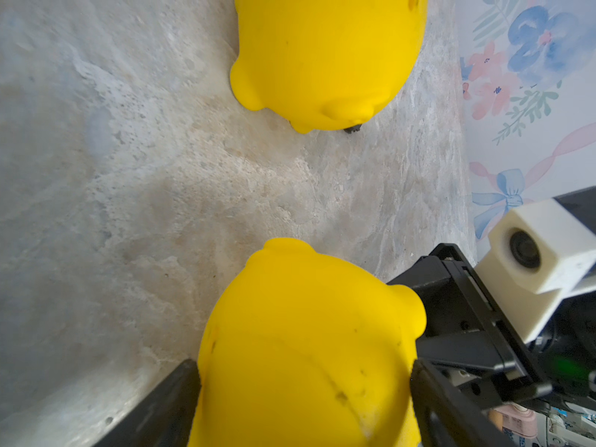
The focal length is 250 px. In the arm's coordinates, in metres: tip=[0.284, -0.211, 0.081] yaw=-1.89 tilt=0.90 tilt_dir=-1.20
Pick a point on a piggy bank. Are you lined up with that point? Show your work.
Piggy bank: at (324, 62)
Where the gripper would land, going straight down: (305, 369)
Gap right in the image ~ 0.015 m
Gap up in the image ~ 0.121 m
Image right, in the arm's axes = (cos(yaw), sin(yaw)) = (cos(-1.89), sin(-1.89)) = (-0.314, -0.949)
Image up, in the arm's axes = (-sin(yaw), cos(yaw)) = (0.949, -0.314)
Move = gap right * image right + gap up * image up = 0.015 * (-0.314, -0.949) + 0.121 * (0.949, -0.314) = (0.110, -0.052) m
Target = tip + move = (0.284, -0.211) + (0.110, -0.052) = (0.394, -0.263) m
Distance to move = sqrt(0.110**2 + (-0.052)**2) = 0.122 m
Lined up (within 0.02 m)? 0.122 >= 0.02, so no
